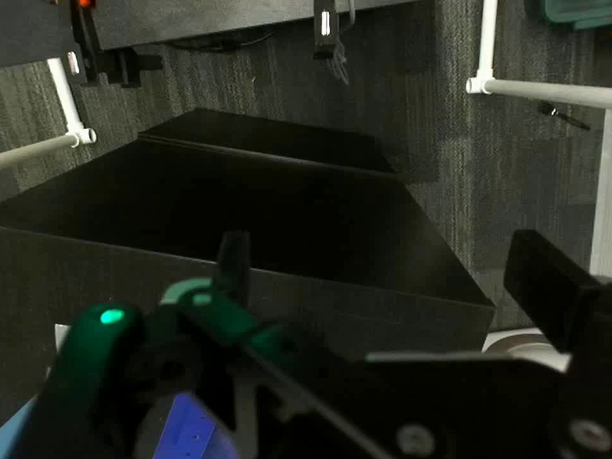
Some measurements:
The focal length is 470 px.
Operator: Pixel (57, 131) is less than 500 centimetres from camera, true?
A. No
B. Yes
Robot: B.
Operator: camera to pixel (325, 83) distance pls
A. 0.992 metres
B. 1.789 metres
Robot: B.
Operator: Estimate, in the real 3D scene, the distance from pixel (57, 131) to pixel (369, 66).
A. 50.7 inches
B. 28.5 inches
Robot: A.
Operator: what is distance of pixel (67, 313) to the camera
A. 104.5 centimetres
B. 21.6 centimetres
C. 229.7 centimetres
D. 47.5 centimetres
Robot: D.
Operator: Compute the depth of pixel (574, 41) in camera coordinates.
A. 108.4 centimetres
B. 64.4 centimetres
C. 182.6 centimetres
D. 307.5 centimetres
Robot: C.
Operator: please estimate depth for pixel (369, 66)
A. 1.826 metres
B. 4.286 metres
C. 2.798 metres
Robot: A.
